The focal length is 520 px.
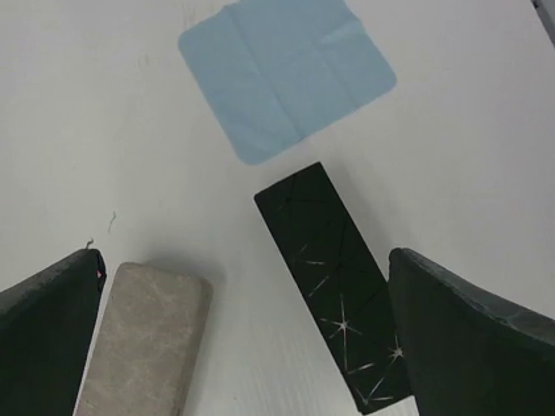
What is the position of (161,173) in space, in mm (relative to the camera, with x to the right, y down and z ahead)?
(-92, -28, 403)

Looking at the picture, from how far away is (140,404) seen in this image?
33.4 centimetres

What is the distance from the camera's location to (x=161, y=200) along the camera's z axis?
398 mm

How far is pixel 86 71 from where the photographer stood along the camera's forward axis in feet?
1.410

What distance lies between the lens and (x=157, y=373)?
0.337m

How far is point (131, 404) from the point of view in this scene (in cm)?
33.4

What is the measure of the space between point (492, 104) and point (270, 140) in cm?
16.8

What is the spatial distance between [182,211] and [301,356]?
0.456ft

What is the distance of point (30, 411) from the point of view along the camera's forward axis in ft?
0.329

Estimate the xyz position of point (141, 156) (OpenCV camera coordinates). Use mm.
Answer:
(-109, -42, 408)

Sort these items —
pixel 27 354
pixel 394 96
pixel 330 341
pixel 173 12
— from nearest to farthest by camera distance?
1. pixel 27 354
2. pixel 330 341
3. pixel 394 96
4. pixel 173 12

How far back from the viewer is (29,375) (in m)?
0.099

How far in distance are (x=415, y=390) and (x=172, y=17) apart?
1.271ft

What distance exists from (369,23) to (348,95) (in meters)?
0.065

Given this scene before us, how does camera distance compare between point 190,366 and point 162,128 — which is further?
point 162,128

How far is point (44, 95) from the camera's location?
0.429m

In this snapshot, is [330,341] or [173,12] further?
[173,12]

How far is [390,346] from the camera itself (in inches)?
12.70

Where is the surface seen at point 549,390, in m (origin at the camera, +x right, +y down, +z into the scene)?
(0.038, 0.025, 0.073)

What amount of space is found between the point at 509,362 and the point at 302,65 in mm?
356

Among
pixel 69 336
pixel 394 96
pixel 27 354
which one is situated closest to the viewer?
pixel 27 354

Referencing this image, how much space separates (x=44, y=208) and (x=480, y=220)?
13.20 inches

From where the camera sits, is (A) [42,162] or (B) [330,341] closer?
(B) [330,341]
